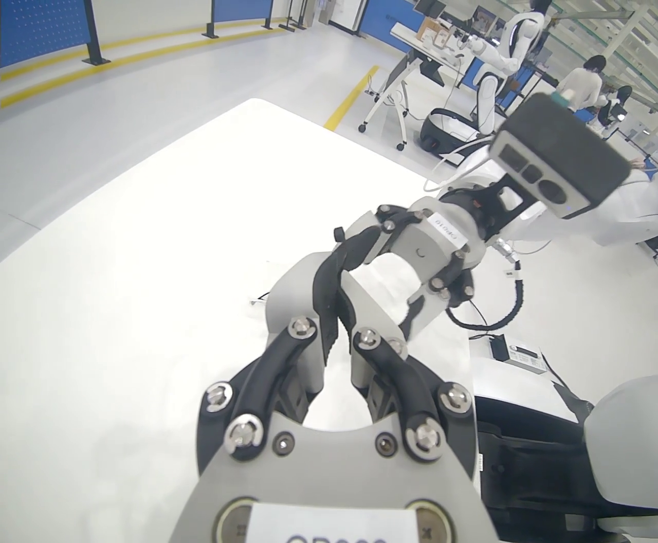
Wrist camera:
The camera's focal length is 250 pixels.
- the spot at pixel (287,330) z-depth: 8.9 cm
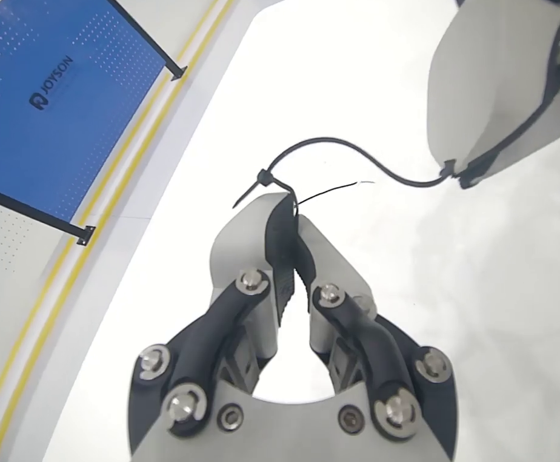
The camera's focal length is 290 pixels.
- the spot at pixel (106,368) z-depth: 38.9 cm
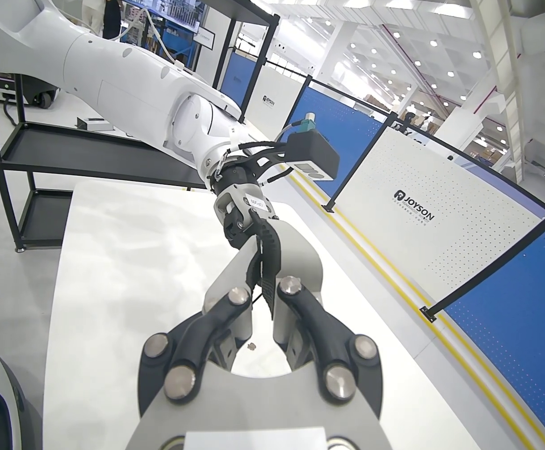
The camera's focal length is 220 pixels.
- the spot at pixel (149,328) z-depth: 27.6 cm
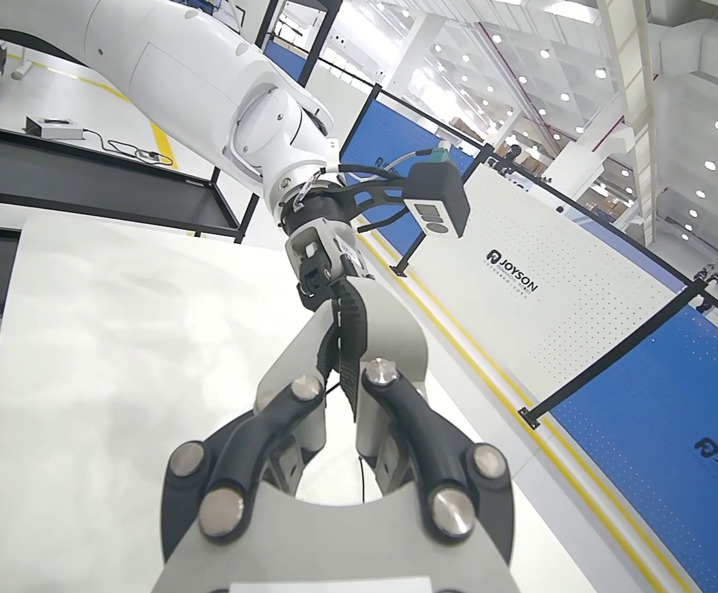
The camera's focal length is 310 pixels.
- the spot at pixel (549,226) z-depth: 139.8 cm
